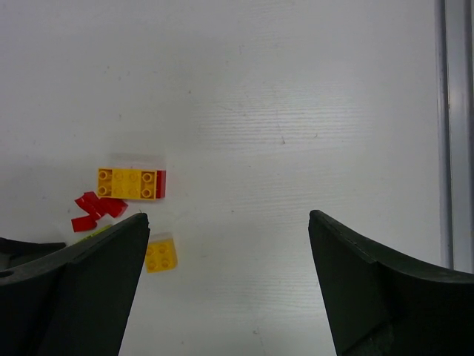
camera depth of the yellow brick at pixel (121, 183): 307 millimeters
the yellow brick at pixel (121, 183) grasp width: 30 millimeters
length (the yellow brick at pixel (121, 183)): 62 millimeters
